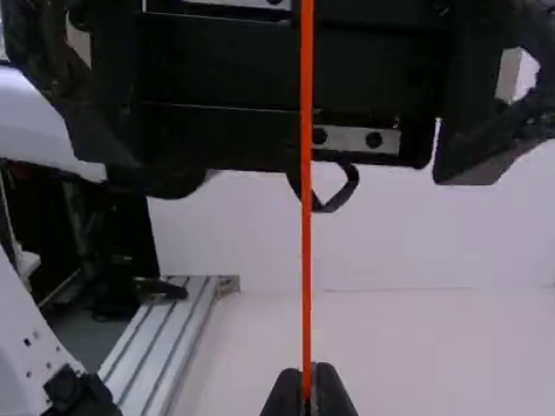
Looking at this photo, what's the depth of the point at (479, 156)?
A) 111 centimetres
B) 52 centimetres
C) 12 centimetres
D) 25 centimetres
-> C) 12 centimetres
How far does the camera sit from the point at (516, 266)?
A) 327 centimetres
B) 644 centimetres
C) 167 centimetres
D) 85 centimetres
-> D) 85 centimetres
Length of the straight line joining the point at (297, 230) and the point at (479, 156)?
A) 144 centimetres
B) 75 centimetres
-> B) 75 centimetres
